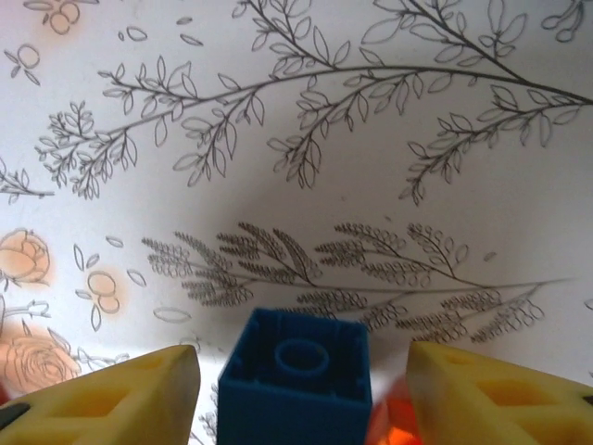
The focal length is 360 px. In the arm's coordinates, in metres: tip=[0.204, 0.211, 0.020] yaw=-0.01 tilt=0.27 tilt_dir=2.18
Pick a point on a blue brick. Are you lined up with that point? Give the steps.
Blue brick: pixel (296, 370)
Spot straight below the gripper: (303, 360)
Offset right in the image: about 0.000 m
Offset up in the image: about 0.005 m (measured parallel to the ground, though from here the point appears below the landing spot)
Image right, in the arm's axes = (cos(yaw), sin(yaw)) = (cos(-0.01), sin(-0.01)) = (1.000, -0.010)
Image up, in the arm's axes = (-sin(yaw), cos(yaw)) = (0.010, 1.000)
Move = offset right * image right + offset up * image up = 0.000 * (1.000, -0.010) + 0.005 * (0.010, 1.000) = (0.000, 0.005) m
Target = tip + move = (0.204, 0.211) + (0.000, 0.005) = (0.204, 0.216) m
Distance to move = sqrt(0.000^2 + 0.005^2) = 0.005 m
Lined up (within 0.02 m)? 0.005 < 0.02, so yes
